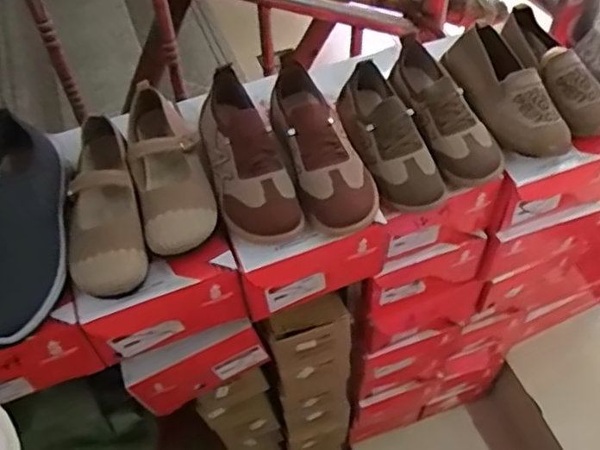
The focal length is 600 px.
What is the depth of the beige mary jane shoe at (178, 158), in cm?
73.8
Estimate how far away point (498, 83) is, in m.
0.80
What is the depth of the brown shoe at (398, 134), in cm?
79.0
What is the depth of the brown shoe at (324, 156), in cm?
73.6
